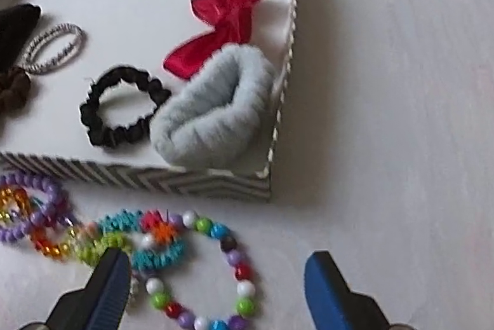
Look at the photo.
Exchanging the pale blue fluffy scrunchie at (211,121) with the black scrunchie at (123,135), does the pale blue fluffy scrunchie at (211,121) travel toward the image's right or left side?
left

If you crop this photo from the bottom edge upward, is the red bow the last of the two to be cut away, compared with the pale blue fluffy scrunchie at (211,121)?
yes

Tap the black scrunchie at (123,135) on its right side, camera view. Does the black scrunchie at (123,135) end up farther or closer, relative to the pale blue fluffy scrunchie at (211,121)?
farther

